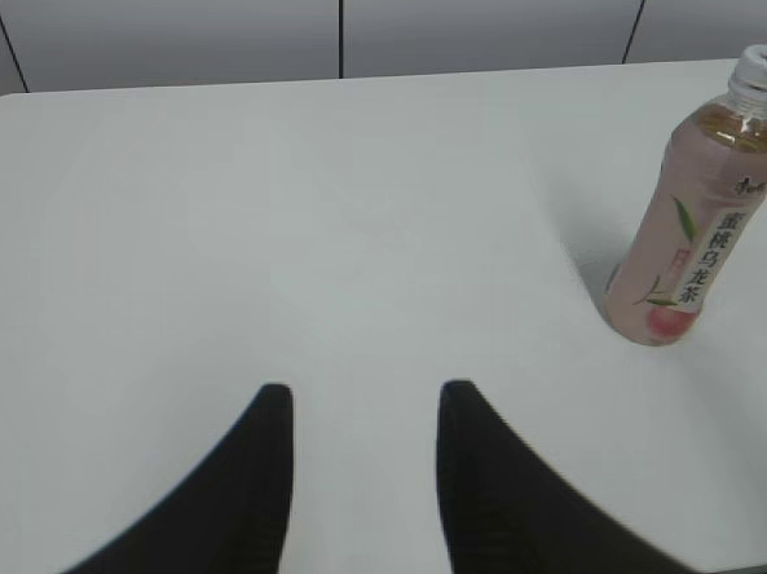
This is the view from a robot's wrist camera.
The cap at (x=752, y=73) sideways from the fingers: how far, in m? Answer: Right: 0.212 m
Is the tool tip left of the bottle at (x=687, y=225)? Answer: Yes
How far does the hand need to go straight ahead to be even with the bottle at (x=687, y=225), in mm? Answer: 276 mm
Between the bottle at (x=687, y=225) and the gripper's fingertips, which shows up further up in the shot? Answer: The bottle at (x=687, y=225)
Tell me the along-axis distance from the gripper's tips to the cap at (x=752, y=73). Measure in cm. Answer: 25.9 cm
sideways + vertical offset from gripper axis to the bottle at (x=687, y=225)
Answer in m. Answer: Right: 0.202 m and down: 0.057 m
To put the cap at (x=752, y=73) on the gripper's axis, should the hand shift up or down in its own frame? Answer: Up
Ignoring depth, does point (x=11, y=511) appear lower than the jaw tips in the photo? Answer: Yes
